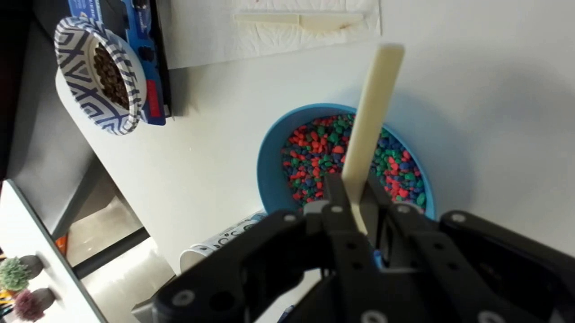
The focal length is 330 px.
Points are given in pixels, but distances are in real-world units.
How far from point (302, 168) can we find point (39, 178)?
1762 mm

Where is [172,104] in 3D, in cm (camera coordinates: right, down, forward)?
(-17.0, -8.5, 47.7)

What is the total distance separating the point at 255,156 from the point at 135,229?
88.48 inches

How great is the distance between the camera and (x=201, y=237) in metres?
0.57

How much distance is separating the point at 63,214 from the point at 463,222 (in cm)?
192.0

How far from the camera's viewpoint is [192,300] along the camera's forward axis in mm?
82

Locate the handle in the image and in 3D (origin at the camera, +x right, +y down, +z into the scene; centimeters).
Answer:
(373, 120), at (3.6, -1.8, 14.2)

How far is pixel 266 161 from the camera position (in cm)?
33.3

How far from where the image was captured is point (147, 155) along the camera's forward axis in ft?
1.87

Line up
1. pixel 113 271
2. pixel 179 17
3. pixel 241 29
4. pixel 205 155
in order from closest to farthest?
pixel 241 29
pixel 179 17
pixel 205 155
pixel 113 271

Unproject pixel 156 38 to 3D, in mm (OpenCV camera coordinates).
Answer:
(-165, -153, 407)

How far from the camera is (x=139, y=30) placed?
398 mm

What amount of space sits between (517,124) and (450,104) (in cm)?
5.0

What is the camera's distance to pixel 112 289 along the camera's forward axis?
305.9 centimetres

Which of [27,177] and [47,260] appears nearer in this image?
[47,260]

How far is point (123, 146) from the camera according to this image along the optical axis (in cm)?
60.2

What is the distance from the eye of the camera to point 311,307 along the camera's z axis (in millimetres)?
83

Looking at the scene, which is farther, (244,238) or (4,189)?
(4,189)
